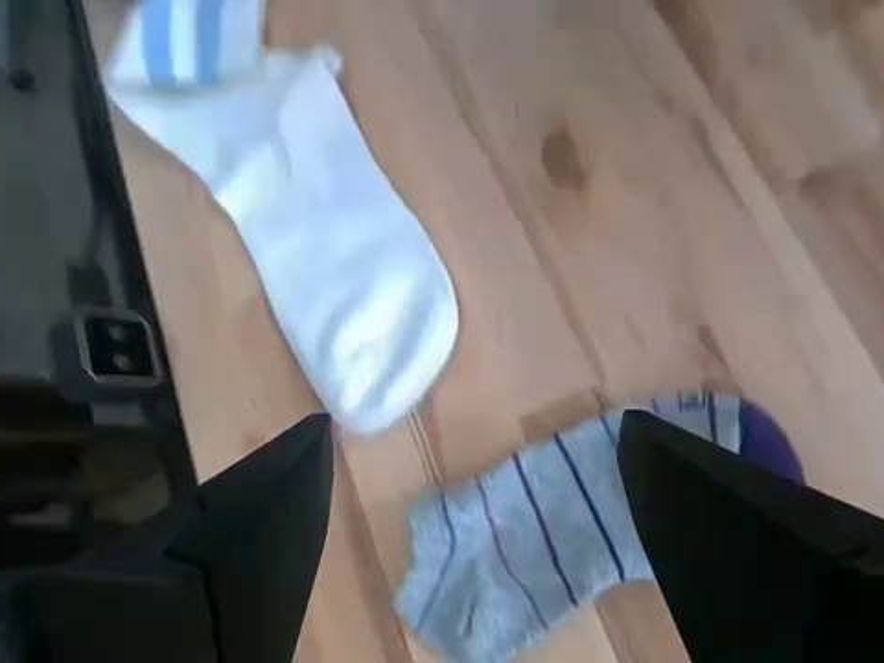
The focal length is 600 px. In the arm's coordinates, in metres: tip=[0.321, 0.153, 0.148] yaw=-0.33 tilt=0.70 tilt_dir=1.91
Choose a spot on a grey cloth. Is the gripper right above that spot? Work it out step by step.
Grey cloth: at (525, 544)
Going straight down, the gripper lands at: (627, 434)
Offset right in the picture ≈ -0.039 m
Offset up in the picture ≈ -0.043 m
Picture right, in the arm's axes = (cos(yaw), sin(yaw)) = (cos(-0.33), sin(-0.33)) = (0.946, -0.324)
Picture up, in the arm's axes = (-sin(yaw), cos(yaw)) = (0.324, 0.946)
Move = offset right · picture right + offset up · picture up = -0.039 · (0.946, -0.324) + (-0.043) · (0.324, 0.946) = (-0.051, -0.028) m
Goal = tip + move = (0.321, 0.153) + (-0.051, -0.028) = (0.270, 0.125) m
Length of the move = √((-0.051)² + (-0.028)²) = 0.058 m
Lined up (within 0.02 m)? 0.058 ≥ 0.02, so no
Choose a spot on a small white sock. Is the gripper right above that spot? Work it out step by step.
Small white sock: at (264, 135)
Going straight down, the gripper lands at: (627, 434)
Offset right in the picture ≈ -0.186 m
Offset up in the picture ≈ 0.169 m
Picture right, in the arm's axes = (cos(yaw), sin(yaw)) = (cos(-0.33), sin(-0.33)) = (0.946, -0.324)
Picture up, in the arm's axes = (-sin(yaw), cos(yaw)) = (0.324, 0.946)
Move = offset right · picture right + offset up · picture up = -0.186 · (0.946, -0.324) + 0.169 · (0.324, 0.946) = (-0.121, 0.220) m
Goal = tip + move = (0.321, 0.153) + (-0.121, 0.220) = (0.200, 0.373) m
Length of the move = √((-0.121)² + 0.220²) = 0.251 m
Lined up (within 0.02 m)? 0.251 ≥ 0.02, so no
